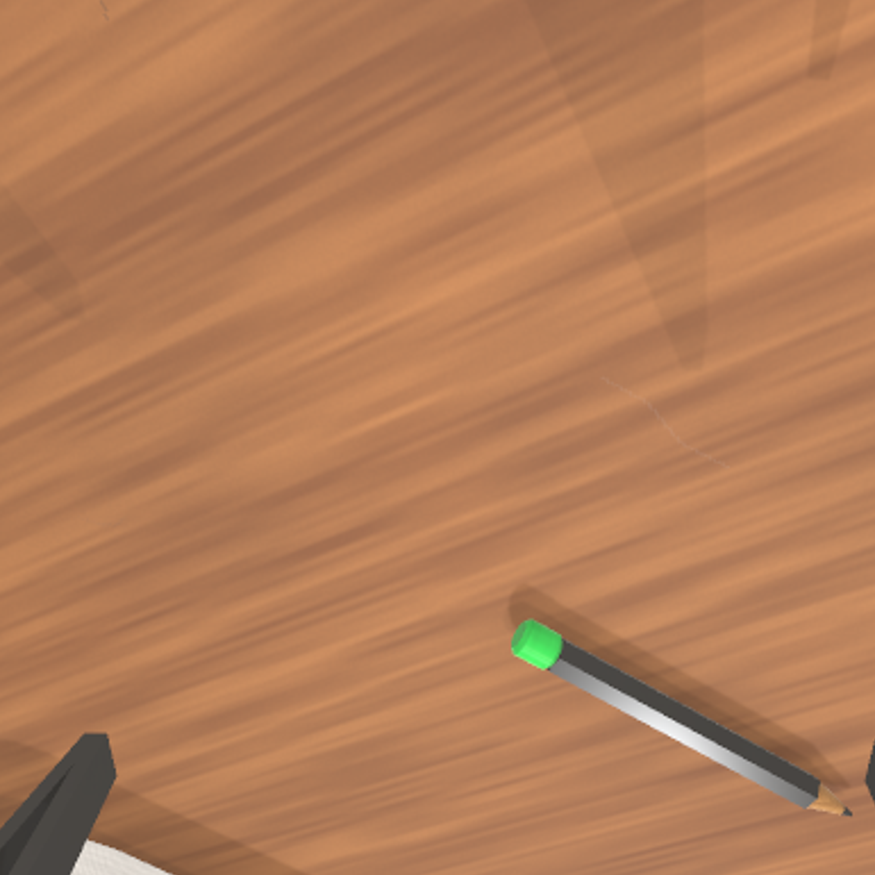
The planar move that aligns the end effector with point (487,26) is 0.001 metres to the left and 0.084 metres up.
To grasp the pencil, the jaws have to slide right.
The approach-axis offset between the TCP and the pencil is 0.058 metres.
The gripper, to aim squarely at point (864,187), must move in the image up.
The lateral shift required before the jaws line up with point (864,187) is 0.058 metres to the right.
